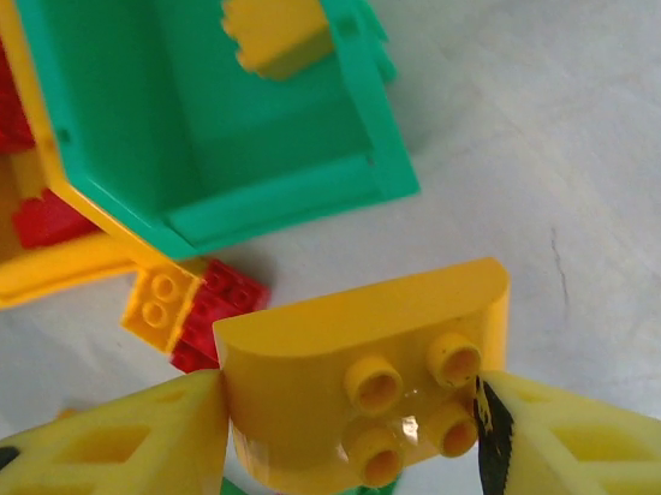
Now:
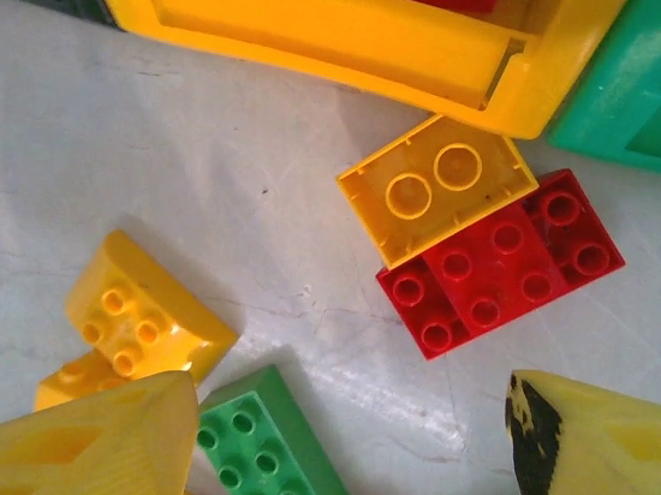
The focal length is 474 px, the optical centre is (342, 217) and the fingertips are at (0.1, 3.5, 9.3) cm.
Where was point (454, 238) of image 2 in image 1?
[184, 323]
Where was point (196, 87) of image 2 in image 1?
[62, 311]
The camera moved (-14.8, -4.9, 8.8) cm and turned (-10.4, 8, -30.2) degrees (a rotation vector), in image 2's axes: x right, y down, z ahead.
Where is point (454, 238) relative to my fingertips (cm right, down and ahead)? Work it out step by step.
In image 1: (184, 323)
Lens distortion: small
Without the rotation = (184, 323) rotated by (10.4, -8, 30.2) degrees = (99, 127)
Disparity in x = 99 − 454 = -355 px
Pixels from centre = 99 − 342 = -243 px
Depth = (focal length × move right − pixels from centre × move ahead) ÷ disparity = (474 × (-14.8) − (-243) × 8.8) ÷ (-355) = (-7015.2 − (-2138.4)) ÷ (-355) = -4876.8 ÷ (-355) = 13.7 cm
Right of the camera = (x − centre x) × depth ÷ focal length = (454 − 342) × 13.7 ÷ 474 = 3.2 cm
Down from the camera = (y − centre y) × depth ÷ focal length = (238 − 217) × 13.7 ÷ 474 = 0.6 cm
Offset = (right, down, depth) − fingertips = (3.2, 0.6, 13.7) − (0.1, 3.5, 9.3) = (3.1, -2.9, 4.4) cm
Between the fingers? no
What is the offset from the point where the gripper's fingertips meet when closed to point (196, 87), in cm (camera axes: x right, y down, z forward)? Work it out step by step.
In image 1: (62, 311)
Lens distortion: small
Without the rotation = (62, 311) rotated by (10.4, -8, 30.2) degrees = (-24, 44)
Disparity in x = -24 − 196 = -220 px
Pixels from centre = -24 − 342 = -366 px
Depth = (focal length × move right − pixels from centre × move ahead) ÷ disparity = (474 × (-14.8) − (-366) × 8.8) ÷ (-220) = (-7015.2 − (-3220.8)) ÷ (-220) = -3794.4 ÷ (-220) = 17.2 cm
Right of the camera = (x − centre x) × depth ÷ focal length = (196 − 342) × 17.2 ÷ 474 = -5.3 cm
Down from the camera = (y − centre y) × depth ÷ focal length = (87 − 217) × 17.2 ÷ 474 = -4.7 cm
Offset = (right, down, depth) − fingertips = (-5.3, -4.7, 17.2) − (0.1, 3.5, 9.3) = (-5.4, -8.2, 7.9) cm
Between the fingers? no
